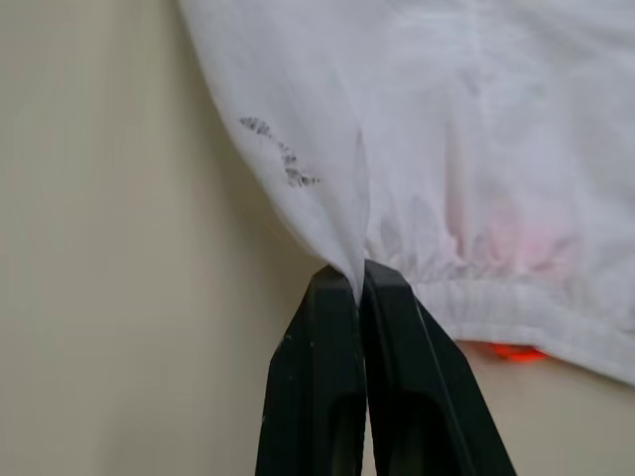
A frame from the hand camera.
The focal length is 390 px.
Prompt: From the camera, how far is the gathered waistband at (x=515, y=307)? Reply in plain English.
Response: Depth: 12.5cm.

Prompt: Would you say the surface at (x=388, y=288) is behind the surface at (x=476, y=288), depth-wise, from the camera's view?
Response: nope

Prompt: what is distance of the surface at (x=347, y=319) to the camera
Reply in plain English.
Response: The surface at (x=347, y=319) sits about 6.8cm away.

Prompt: In terms of distance to the camera, which is greater: the surface at (x=437, y=373) or the surface at (x=370, y=267)? Reply in plain English.
Response: It's the surface at (x=370, y=267).

